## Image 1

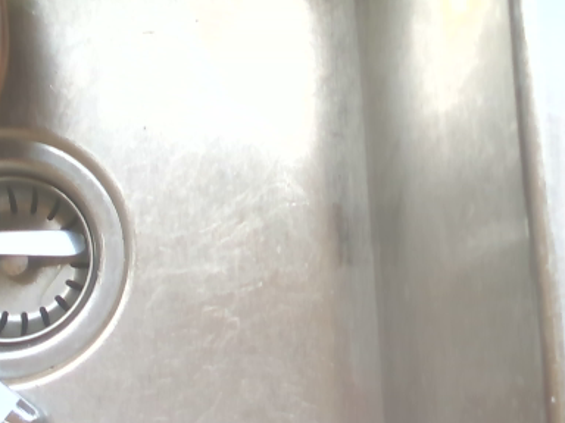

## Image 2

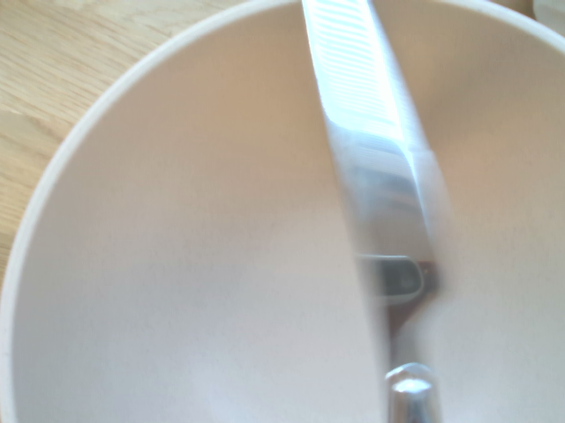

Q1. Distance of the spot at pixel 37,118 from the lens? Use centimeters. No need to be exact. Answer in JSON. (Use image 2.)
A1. {"answer_cm": 23}

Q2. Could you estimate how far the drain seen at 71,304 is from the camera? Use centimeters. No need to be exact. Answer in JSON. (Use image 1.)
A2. {"answer_cm": 41}

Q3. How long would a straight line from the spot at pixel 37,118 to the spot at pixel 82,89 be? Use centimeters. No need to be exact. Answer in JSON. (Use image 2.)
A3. {"answer_cm": 2}

